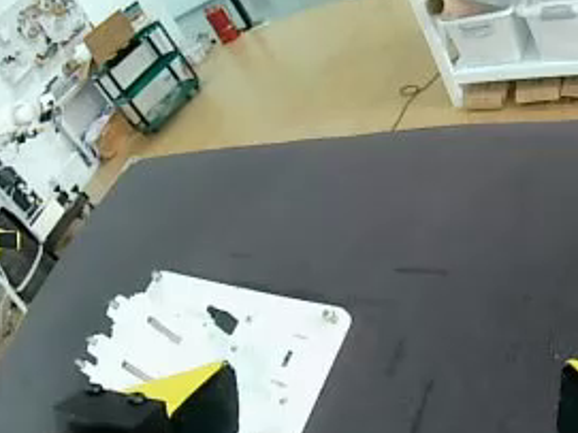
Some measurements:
The depth of the spot at pixel column 227, row 312 is 43.9 cm.
From where the picture was taken, the spot at pixel column 124, row 265 is about 66.1 cm away.
The photo places the spot at pixel column 453, row 43 at a depth of 149.2 cm.
